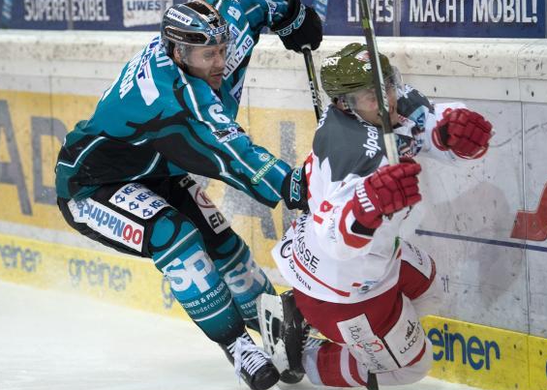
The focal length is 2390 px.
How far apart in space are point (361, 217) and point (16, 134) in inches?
235

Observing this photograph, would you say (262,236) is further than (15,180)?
No

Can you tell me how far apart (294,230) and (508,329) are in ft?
3.05

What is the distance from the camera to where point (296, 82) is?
937 centimetres

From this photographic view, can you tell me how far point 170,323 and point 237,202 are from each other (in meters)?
0.66

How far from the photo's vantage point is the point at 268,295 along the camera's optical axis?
26.1 ft

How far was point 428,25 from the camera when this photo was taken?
8.56 metres

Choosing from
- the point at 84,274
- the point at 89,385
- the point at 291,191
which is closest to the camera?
the point at 291,191

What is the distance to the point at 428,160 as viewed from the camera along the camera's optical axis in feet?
27.5

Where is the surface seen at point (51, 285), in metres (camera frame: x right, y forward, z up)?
(-1.09, 11.73, -0.45)

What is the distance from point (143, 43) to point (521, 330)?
10.5 ft

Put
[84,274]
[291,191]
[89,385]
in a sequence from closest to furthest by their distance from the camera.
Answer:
[291,191], [89,385], [84,274]

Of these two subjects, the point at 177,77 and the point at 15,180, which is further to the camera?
the point at 15,180

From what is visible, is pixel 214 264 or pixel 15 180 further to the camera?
pixel 15 180

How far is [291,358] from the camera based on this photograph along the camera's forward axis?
7833mm

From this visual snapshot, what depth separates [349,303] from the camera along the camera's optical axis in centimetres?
717

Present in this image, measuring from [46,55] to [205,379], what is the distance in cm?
343

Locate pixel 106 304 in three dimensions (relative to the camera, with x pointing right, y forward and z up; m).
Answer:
(-0.78, 11.12, -0.51)

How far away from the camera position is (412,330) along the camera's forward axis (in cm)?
733

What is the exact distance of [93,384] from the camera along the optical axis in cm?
846

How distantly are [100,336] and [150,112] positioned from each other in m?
2.51

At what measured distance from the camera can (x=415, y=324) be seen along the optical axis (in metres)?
7.37

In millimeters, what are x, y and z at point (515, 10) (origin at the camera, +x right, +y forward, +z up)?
(807, 7960, 616)
